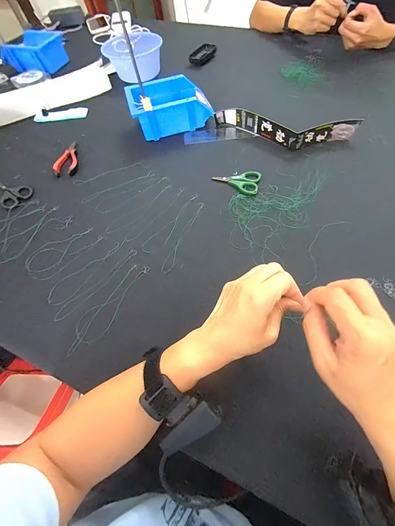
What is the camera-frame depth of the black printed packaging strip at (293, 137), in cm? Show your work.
Edge pixels: (215, 123), (352, 136)
Physical size across the line of sight ≈ 30.6 cm
Size in pixels = √((352 − 215)² + (136 − 123)²) = 138 px
Focal length ≈ 250 px
Distance from the camera = focal length × physical size / size in pixels = 250 × 30.6 / 138 = 55.4 cm
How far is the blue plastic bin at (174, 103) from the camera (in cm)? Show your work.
Edge pixels: (132, 116), (206, 97)
Physical size across the line of sight ≈ 18.3 cm
Size in pixels = √((206 − 132)² + (116 − 97)²) = 76 px
Distance from the camera = focal length × physical size / size in pixels = 250 × 18.3 / 76 = 60.2 cm
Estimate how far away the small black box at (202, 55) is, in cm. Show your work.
Edge pixels: (190, 63), (216, 45)
Physical size across the line of sight ≈ 10.3 cm
Size in pixels = √((216 − 190)² + (63 − 45)²) = 32 px
Distance from the camera = focal length × physical size / size in pixels = 250 × 10.3 / 32 = 80.5 cm
